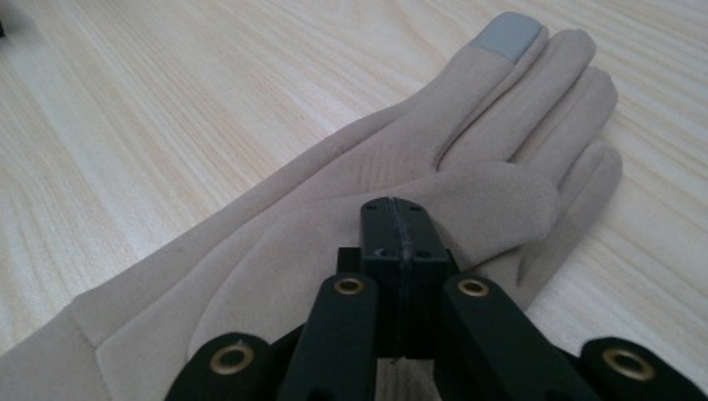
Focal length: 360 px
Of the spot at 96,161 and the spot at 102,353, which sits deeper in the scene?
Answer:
The spot at 96,161.
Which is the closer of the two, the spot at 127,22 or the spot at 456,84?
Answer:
The spot at 456,84.
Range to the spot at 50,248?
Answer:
0.132 metres.
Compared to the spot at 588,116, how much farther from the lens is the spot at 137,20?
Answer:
0.063 metres.
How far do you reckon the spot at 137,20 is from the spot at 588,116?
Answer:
0.201 metres.
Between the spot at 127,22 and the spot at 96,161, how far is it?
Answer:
0.079 metres.
